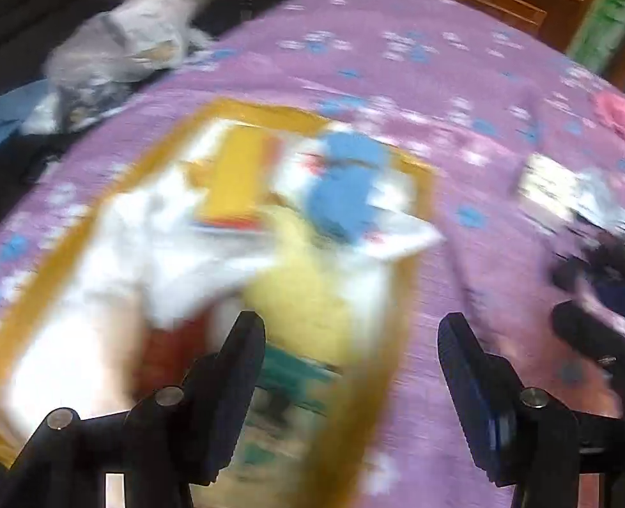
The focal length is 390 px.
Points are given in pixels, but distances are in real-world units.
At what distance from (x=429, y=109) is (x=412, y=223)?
0.216 metres

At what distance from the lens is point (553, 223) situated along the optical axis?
31.8 centimetres

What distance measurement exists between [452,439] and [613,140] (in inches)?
21.22

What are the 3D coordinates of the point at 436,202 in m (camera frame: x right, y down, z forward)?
(0.105, -0.042, 0.317)

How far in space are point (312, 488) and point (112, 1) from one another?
3.937 ft

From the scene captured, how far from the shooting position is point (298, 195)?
0.230m

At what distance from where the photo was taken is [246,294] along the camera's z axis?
206mm

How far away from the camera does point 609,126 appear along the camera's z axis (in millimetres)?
483

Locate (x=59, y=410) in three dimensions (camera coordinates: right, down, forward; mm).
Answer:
(-60, 38, 72)

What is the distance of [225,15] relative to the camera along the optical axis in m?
0.996

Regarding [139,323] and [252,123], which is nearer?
[139,323]

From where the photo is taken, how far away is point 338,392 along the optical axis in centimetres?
18.5

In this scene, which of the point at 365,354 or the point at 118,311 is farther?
the point at 365,354

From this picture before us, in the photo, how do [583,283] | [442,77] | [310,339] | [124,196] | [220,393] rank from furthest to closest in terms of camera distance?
[442,77]
[583,283]
[124,196]
[310,339]
[220,393]

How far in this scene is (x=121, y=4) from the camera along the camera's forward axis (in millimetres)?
827

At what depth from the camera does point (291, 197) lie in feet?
0.755

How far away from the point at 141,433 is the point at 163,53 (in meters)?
1.029
